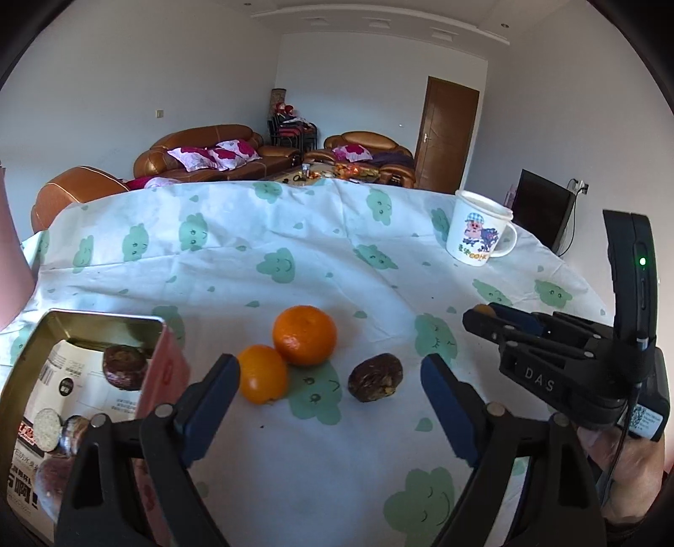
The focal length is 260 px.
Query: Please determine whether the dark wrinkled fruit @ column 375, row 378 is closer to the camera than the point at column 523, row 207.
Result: Yep.
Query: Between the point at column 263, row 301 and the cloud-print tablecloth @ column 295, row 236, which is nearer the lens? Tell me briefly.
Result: The point at column 263, row 301 is nearer.
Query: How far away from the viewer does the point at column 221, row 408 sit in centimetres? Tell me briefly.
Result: Roughly 8.2 centimetres from the viewpoint.
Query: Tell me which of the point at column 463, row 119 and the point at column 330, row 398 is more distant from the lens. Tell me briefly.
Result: The point at column 463, row 119 is the more distant one.
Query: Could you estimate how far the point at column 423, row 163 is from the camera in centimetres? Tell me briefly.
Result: Roughly 374.2 centimetres.
